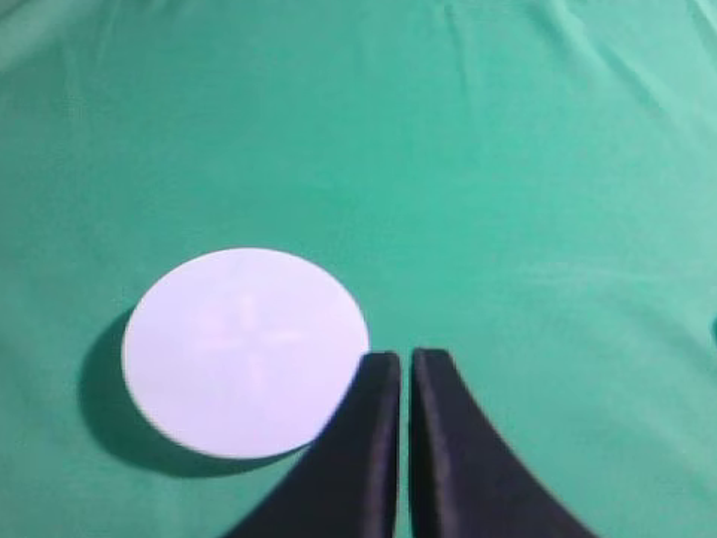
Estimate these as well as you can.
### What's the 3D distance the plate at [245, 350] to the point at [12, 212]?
I get 17.5 cm.

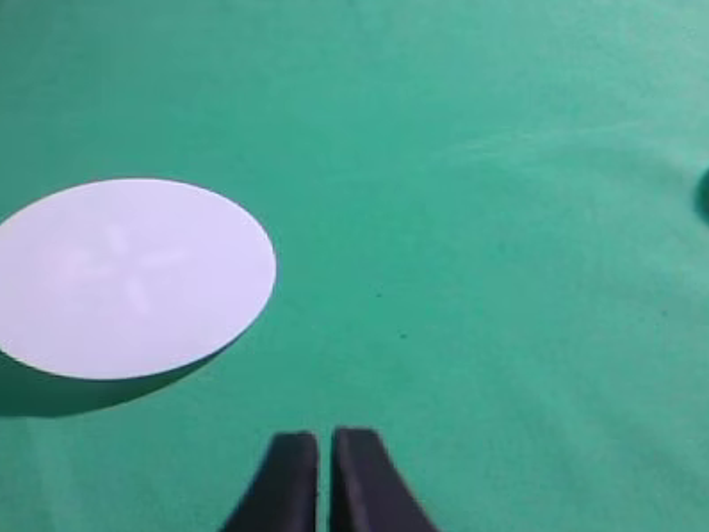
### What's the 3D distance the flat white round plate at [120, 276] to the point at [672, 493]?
I get 20.9 cm.

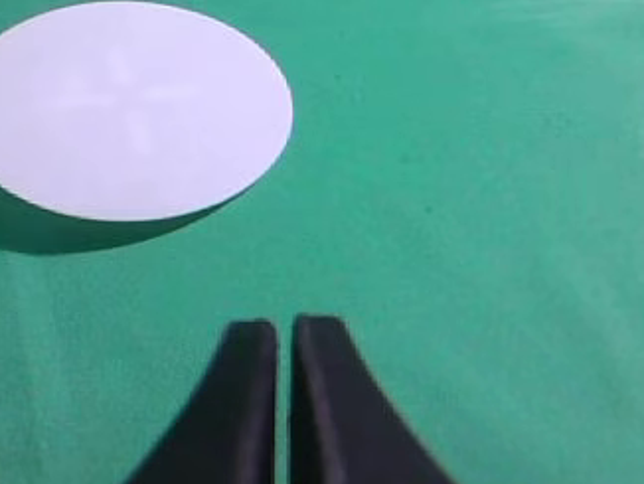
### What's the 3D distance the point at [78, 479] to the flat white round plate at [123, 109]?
I get 13.7 cm.

